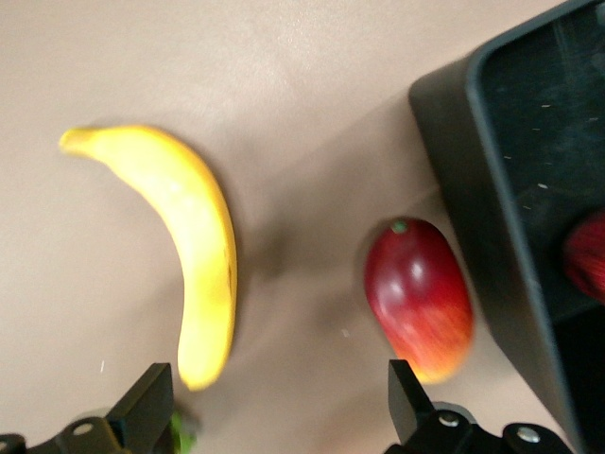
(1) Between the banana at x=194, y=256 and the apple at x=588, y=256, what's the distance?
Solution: I'd say 25.2 cm.
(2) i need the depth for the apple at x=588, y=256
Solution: Estimated at 23.6 cm.
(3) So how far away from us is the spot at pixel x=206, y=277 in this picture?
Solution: The spot at pixel x=206, y=277 sits about 22.4 cm away.
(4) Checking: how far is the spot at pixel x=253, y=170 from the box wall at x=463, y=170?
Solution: I'd say 12.7 cm.
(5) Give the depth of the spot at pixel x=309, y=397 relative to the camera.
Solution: 29.9 cm or so.
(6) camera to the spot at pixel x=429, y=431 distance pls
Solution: Somewhere near 10.0 cm.
